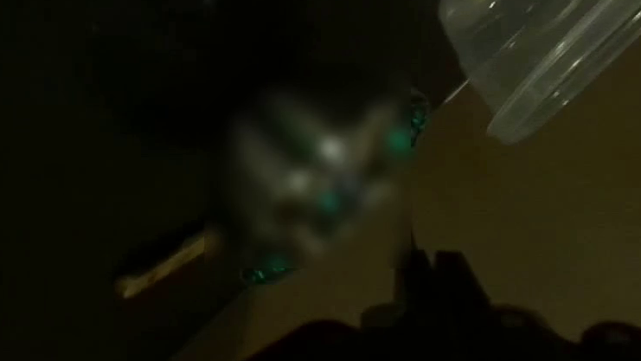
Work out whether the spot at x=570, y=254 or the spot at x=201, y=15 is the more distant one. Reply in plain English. Farther: the spot at x=570, y=254
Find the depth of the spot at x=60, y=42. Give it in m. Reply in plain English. I'd say 0.182 meters.
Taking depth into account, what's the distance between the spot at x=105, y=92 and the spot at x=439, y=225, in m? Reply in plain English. About 0.474 meters apart.
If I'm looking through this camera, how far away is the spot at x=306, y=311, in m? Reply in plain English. Somewhere near 0.658 meters.
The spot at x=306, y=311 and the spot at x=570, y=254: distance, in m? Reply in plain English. 0.268 meters
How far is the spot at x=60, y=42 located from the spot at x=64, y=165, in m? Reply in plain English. That's roughly 0.065 meters.
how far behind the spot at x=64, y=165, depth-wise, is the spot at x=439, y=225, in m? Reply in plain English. Just about 0.409 meters.
